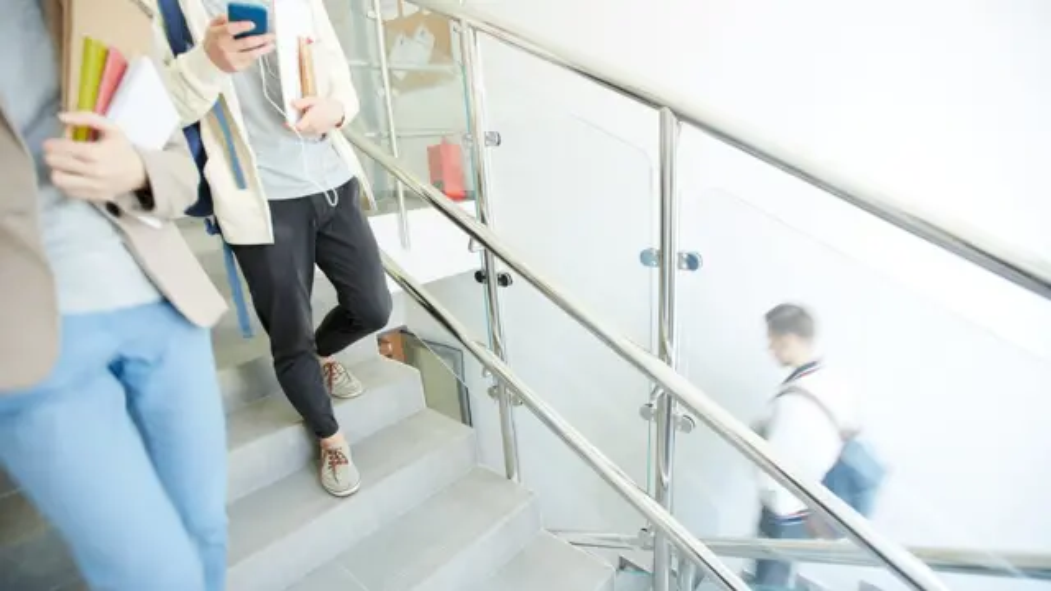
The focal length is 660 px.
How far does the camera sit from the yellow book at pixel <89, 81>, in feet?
~3.6 feet
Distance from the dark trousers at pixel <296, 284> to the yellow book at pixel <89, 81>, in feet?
~2.7 feet
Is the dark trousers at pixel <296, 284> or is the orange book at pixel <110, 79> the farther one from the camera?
the dark trousers
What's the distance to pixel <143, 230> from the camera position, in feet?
~3.9 feet
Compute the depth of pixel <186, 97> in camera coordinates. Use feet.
~4.9 feet
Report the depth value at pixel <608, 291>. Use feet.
~8.7 feet
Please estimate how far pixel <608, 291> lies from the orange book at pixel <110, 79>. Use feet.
~6.2 feet
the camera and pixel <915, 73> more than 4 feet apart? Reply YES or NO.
YES
